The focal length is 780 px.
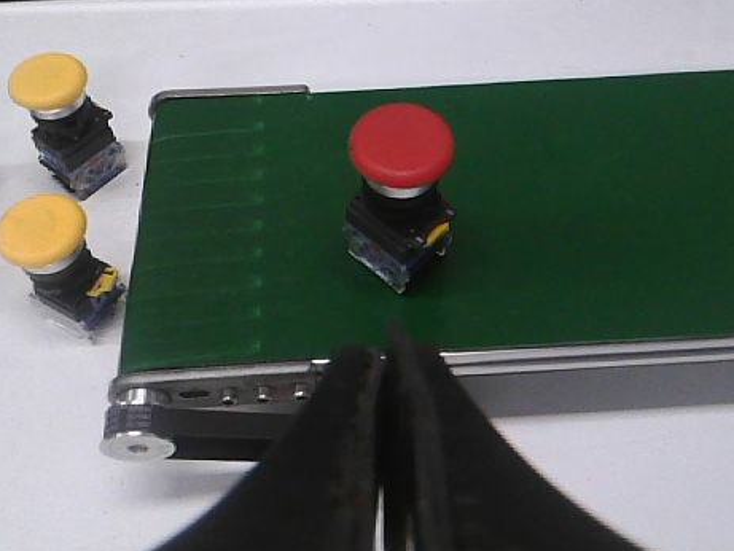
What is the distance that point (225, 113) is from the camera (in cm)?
38.3

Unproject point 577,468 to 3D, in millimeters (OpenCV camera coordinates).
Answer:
(95, 87, 361)

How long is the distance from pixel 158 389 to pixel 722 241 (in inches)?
9.64

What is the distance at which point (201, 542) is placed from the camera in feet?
0.224

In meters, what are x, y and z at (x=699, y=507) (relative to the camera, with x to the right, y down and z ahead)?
(0.145, 0.100, 0.349)

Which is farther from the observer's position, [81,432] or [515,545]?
[81,432]

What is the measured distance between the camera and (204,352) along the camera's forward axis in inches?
12.46

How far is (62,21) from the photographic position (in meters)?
0.522

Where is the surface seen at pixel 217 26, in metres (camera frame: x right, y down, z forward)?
(-0.101, -0.168, 0.518)

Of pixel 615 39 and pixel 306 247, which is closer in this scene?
pixel 306 247

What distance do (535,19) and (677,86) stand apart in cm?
15.9

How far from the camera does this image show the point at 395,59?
0.500 metres

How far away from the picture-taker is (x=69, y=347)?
0.395m

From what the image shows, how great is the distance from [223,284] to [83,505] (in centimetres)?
11.7

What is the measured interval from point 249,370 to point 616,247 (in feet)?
0.541

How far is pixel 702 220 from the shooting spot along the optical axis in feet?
1.132

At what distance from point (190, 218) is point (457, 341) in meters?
0.132

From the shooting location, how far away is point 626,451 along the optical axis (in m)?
0.363

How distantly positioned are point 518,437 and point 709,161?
0.157 meters

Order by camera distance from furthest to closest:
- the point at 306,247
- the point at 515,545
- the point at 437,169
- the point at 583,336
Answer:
the point at 306,247 → the point at 583,336 → the point at 437,169 → the point at 515,545

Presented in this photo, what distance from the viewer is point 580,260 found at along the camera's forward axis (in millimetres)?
336

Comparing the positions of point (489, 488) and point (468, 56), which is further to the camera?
point (468, 56)

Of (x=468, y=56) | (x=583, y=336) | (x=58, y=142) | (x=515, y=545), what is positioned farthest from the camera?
(x=468, y=56)
